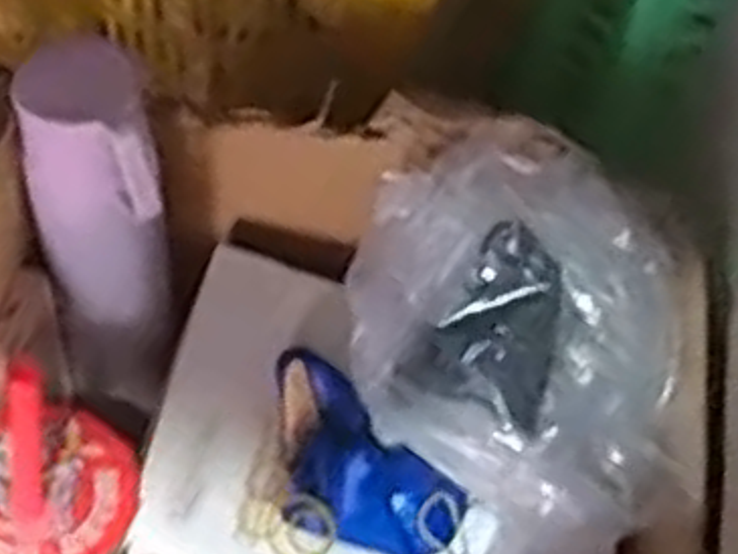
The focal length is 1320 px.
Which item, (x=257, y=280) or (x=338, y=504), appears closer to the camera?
(x=338, y=504)

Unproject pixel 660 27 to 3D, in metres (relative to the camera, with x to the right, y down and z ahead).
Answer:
(0.153, -0.133, 0.730)

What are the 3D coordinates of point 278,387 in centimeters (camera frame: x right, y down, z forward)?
(-4.4, 5.4, 64.1)

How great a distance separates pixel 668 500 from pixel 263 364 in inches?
7.99

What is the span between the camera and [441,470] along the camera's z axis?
2.067 ft

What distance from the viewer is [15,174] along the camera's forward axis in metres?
0.596

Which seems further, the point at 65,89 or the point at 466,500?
the point at 466,500

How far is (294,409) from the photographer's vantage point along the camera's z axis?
63.8cm

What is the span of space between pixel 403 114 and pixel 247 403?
0.517ft

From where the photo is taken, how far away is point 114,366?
2.325 ft

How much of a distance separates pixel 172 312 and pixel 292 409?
101 mm

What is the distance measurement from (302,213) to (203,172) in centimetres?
5.8

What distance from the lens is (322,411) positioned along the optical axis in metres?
0.645

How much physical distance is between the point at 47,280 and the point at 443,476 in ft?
0.716

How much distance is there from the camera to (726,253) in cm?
57.7

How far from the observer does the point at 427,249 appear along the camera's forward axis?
61.8 cm

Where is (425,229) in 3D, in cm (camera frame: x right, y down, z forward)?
(2.5, -2.2, 61.7)

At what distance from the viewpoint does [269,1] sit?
80.9 cm

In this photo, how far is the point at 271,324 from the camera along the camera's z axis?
65.7cm

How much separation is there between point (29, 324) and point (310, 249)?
156 mm
